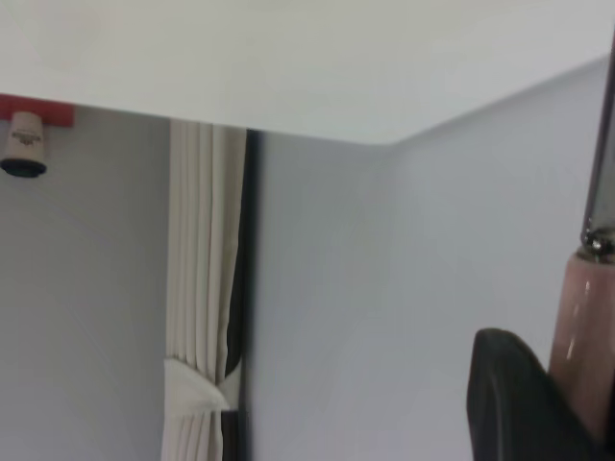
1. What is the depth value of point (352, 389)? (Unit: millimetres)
The depth is 664 mm.
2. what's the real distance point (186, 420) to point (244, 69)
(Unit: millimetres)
About 809 mm apart.
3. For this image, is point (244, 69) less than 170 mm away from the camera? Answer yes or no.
no
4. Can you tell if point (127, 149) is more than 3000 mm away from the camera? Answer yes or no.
no
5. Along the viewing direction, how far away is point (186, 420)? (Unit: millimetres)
It's about 1058 mm away.
